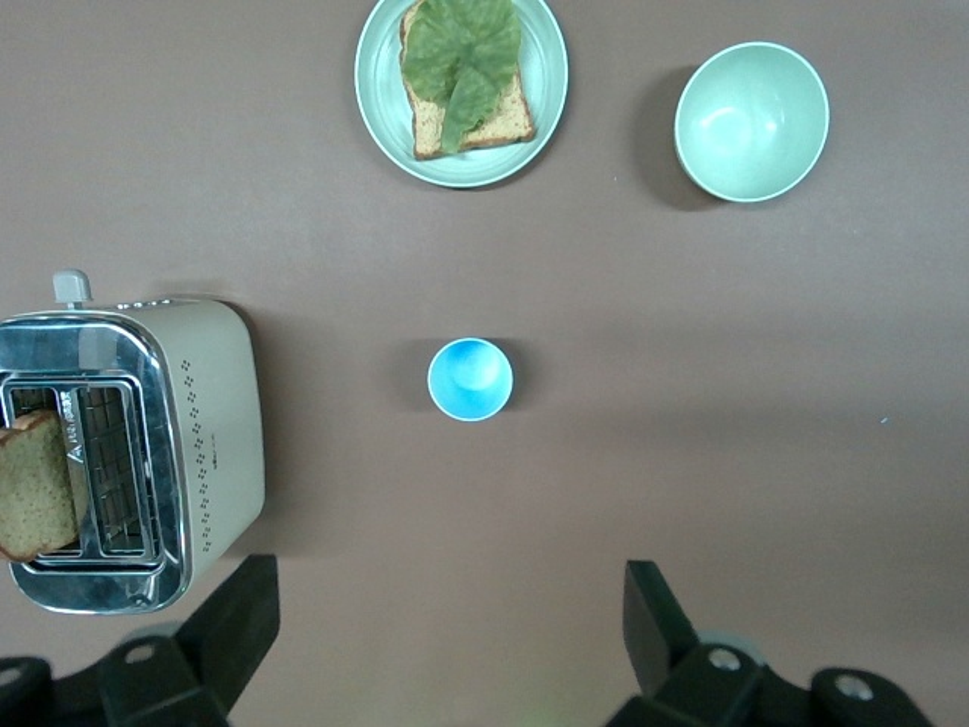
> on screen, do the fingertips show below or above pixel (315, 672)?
above
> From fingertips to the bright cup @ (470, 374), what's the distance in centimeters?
44.8 cm
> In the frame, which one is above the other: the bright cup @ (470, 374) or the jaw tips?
the bright cup @ (470, 374)
